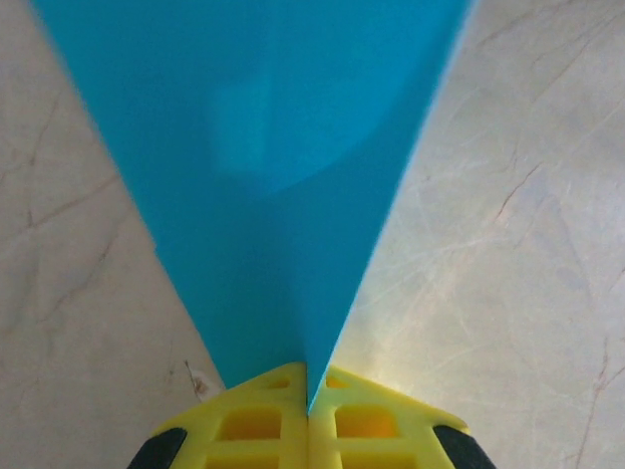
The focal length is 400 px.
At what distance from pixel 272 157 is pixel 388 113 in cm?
3.0

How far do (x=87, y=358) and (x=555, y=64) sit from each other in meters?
0.136

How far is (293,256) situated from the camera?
92mm

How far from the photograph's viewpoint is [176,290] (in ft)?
0.296

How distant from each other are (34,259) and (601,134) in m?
0.144

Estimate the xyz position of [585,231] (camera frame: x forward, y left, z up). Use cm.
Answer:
(10.5, -7.2, 0.1)

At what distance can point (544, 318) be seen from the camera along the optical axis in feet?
0.341

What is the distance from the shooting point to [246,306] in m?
0.091

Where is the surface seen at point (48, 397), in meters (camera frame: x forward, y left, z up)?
(0.087, 0.060, -0.037)

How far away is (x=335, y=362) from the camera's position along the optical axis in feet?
0.316

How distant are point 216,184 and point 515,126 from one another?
77mm

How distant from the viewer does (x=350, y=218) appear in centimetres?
9.5

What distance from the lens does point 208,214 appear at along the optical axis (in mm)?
89

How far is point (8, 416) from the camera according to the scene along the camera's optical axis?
8.6cm

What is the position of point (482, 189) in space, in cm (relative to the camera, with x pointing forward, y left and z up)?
(10.1, -4.3, 1.1)

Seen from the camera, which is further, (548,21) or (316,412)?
(548,21)

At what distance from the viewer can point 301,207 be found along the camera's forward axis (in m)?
0.092

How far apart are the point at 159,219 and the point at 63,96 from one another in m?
0.034

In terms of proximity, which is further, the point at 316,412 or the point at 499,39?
the point at 499,39

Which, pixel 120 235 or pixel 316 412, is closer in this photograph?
pixel 316 412

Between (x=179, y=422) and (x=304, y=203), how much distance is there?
0.052 metres
